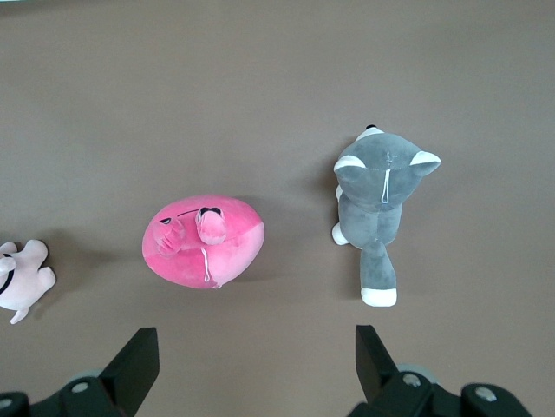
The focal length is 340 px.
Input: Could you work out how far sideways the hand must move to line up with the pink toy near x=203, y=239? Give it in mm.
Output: 85 to the left
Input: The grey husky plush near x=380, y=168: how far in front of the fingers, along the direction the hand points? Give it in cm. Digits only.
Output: 29.0
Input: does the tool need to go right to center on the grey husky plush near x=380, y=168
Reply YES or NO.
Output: YES.
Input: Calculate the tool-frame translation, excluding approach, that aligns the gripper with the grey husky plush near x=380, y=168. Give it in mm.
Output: 147 to the right / 81 up
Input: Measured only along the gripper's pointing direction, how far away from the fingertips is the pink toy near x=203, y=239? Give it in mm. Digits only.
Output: 270
